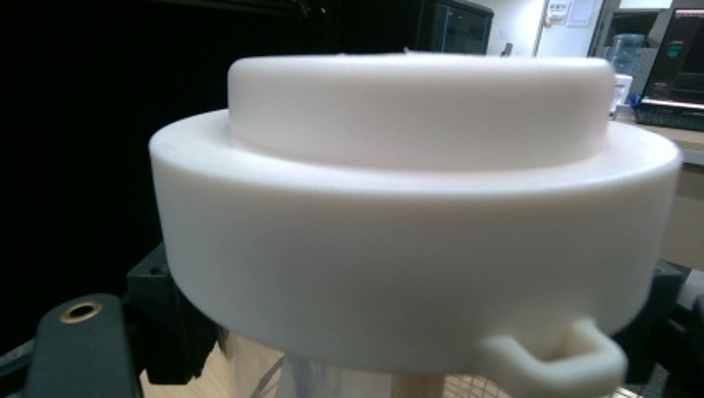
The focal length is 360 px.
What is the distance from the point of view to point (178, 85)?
97.7 centimetres

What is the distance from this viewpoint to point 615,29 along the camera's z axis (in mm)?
3547

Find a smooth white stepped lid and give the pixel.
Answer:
(415, 206)

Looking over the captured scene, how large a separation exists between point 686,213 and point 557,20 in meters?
3.102

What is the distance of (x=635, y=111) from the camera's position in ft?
4.966

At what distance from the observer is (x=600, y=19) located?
140.39 inches

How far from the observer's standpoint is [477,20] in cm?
149.4

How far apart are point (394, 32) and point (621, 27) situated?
3.580 metres

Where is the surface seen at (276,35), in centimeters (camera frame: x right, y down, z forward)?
(-24.6, -53.7, 118.4)

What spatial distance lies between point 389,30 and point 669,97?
118.4 centimetres

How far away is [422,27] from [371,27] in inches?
7.46

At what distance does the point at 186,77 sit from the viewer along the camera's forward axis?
991 mm

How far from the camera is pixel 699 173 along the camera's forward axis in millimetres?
1141

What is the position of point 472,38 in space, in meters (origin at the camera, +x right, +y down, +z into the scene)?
(0.508, -0.671, 1.507)

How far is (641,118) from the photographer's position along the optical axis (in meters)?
1.416
